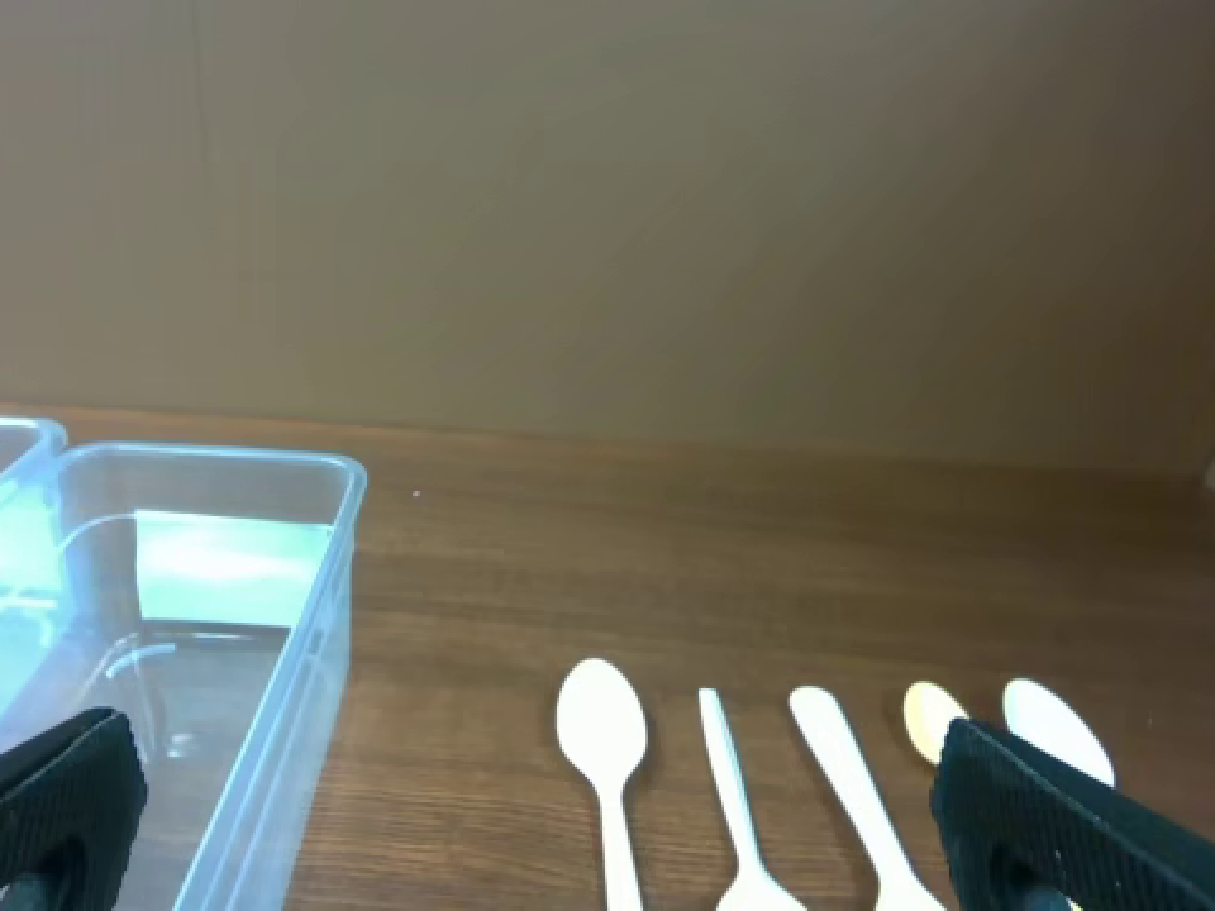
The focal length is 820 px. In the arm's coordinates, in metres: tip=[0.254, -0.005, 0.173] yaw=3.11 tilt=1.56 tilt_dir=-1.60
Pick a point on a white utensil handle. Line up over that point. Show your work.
White utensil handle: at (715, 730)
Where the gripper would land: below the image
Offset right in the image ≈ 0.091 m
Offset up in the image ≈ 0.204 m
Image right, in the arm's axes = (cos(yaw), sin(yaw)) = (cos(3.11), sin(3.11)) = (-1.000, 0.032)
Image up, in the arm's axes = (-sin(yaw), cos(yaw)) = (-0.032, -1.000)
Move = offset right × image right + offset up × image up = 0.091 × (-1.000, 0.032) + 0.204 × (-0.032, -1.000) = (-0.098, -0.201) m
Goal = tip + move = (0.254, -0.005) + (-0.098, -0.201) = (0.156, -0.206) m
Length of the move = √((-0.098)² + (-0.201)²) = 0.224 m
Already lined up (within 0.02 m)? 0.224 ≥ 0.02, so no
